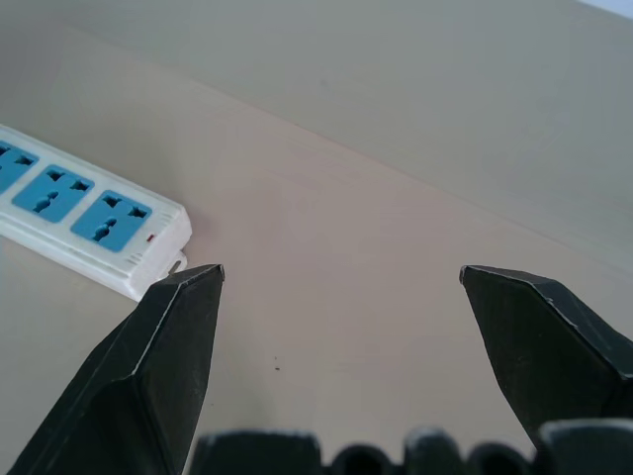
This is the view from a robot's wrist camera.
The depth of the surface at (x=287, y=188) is 12.2 in.
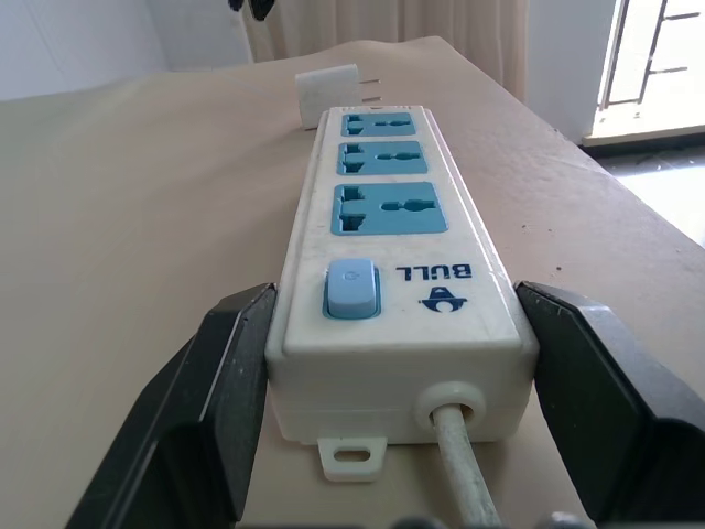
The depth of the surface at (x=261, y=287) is 4.0 in.
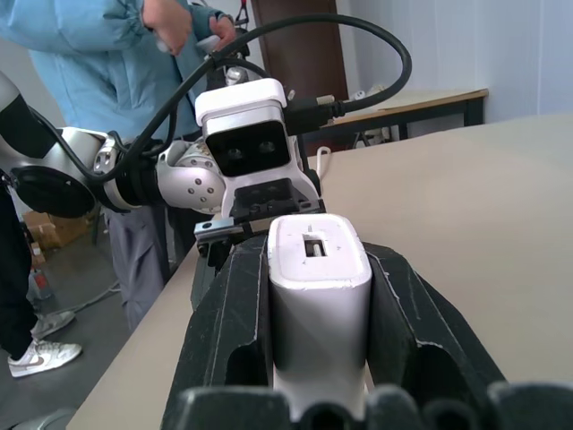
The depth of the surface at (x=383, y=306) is 2.7 in.
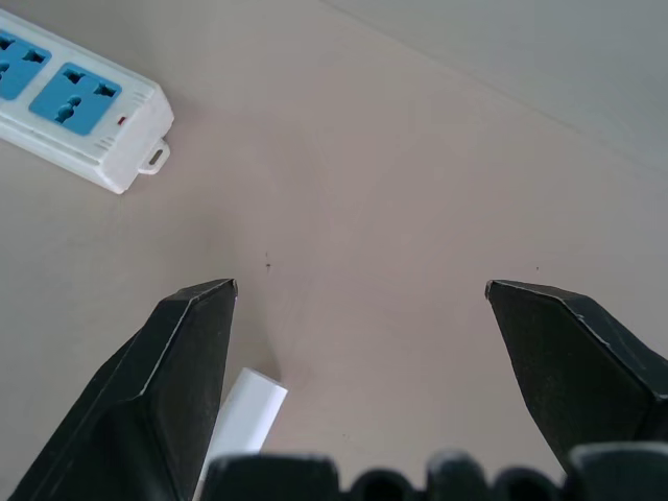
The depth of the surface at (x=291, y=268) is 9.5 in.
